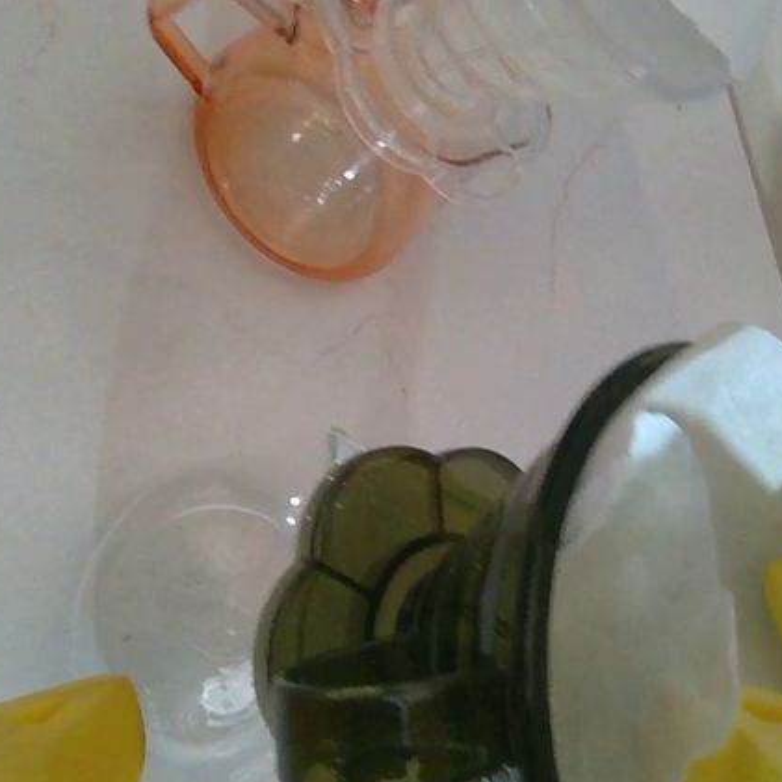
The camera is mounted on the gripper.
### If the white coffee filter at column 669, row 574 tows the dark olive dripper at column 409, row 612 behind it, which way is the pair heading in the image, left or right?
a: left
b: right
b

### If paper is unrolled rightward across the image from beyond both, which of the dark olive dripper at column 409, row 612 or the white coffee filter at column 669, row 574 vanishes under it first?
a: the dark olive dripper
b: the white coffee filter
a

